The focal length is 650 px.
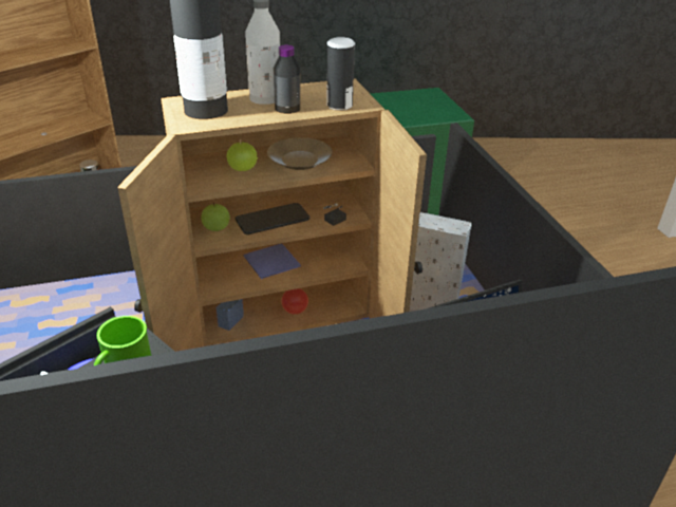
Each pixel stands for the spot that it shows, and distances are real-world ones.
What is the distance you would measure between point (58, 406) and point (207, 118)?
0.713 m

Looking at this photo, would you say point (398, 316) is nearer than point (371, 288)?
Yes

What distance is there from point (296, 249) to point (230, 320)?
0.238 meters

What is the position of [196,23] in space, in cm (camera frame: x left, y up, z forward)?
(25.3, 41.2, 116.7)

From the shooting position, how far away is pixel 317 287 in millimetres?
1721

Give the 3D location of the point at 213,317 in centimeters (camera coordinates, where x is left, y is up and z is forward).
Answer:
(30.9, -15.9, 161.7)

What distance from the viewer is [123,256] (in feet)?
6.250

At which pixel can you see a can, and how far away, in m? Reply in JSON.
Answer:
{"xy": [340, 73], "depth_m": 1.271}

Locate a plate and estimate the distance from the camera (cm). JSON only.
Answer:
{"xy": [299, 152], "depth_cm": 145.5}

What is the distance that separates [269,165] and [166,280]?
0.342m

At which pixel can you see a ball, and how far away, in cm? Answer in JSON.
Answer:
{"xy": [295, 301], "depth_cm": 159.0}

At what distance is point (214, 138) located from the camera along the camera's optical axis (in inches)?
56.70

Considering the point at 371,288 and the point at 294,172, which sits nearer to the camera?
the point at 294,172

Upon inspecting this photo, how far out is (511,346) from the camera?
85.9 centimetres

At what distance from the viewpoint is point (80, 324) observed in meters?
1.212

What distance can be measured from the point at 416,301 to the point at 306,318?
275 mm

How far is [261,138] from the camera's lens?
4.843 feet

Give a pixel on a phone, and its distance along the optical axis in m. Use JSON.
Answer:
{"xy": [271, 218], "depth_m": 1.476}

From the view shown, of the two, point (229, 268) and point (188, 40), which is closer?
point (188, 40)

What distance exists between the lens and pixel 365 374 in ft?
2.666

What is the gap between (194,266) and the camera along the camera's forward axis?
1.396m
